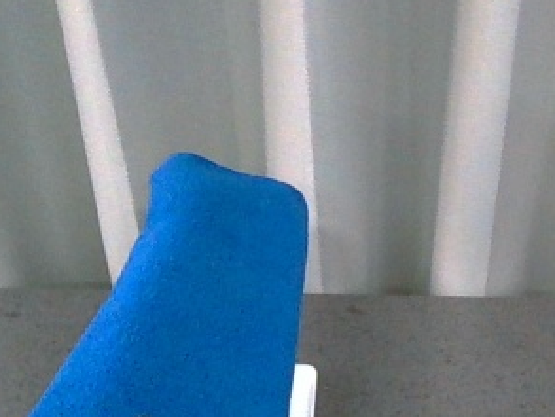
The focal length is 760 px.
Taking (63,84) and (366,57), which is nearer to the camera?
(366,57)

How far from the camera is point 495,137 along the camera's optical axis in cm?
58.5

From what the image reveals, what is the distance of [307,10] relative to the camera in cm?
54.6

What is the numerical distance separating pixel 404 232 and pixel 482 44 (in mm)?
189

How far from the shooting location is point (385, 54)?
59.2cm

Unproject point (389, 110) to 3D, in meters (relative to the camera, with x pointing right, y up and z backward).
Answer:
(0.091, 0.078, -0.615)

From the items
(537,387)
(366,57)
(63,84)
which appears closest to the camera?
(537,387)

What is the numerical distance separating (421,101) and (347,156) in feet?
0.247

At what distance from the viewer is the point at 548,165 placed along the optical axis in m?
0.618

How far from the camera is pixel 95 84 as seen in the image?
590mm

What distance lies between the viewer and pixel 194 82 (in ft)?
2.076

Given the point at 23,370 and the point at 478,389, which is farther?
the point at 23,370

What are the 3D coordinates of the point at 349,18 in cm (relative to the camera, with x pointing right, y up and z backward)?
(5.4, 13.7, -56.2)

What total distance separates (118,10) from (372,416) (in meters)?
0.337

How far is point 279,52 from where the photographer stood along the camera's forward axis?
0.581 m

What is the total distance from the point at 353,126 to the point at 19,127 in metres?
0.278

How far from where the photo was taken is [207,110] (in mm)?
650

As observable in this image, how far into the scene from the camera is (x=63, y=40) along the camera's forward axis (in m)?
0.620

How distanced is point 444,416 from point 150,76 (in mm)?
335

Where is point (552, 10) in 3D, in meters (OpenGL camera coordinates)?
(0.202, 0.146, -0.550)

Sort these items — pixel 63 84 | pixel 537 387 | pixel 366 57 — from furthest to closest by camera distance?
pixel 63 84 > pixel 366 57 > pixel 537 387

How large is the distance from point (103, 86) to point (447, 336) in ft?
1.070

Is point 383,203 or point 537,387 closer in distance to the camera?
point 537,387
